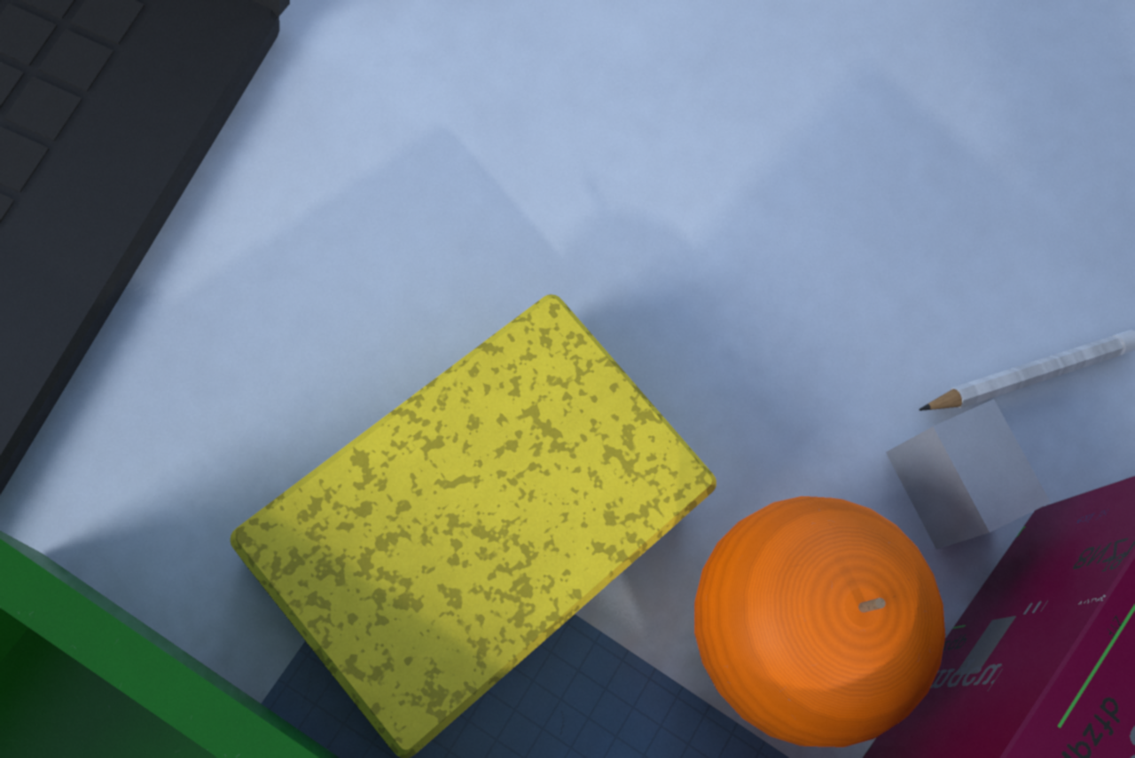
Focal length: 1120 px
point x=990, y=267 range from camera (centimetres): 39.2
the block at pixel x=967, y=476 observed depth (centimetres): 33.1
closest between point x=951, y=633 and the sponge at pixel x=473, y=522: sponge at pixel x=473, y=522
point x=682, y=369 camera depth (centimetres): 36.1
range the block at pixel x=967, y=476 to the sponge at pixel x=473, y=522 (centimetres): 14.7
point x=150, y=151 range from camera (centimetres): 34.1
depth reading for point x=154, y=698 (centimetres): 23.7
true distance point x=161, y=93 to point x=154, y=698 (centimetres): 19.4
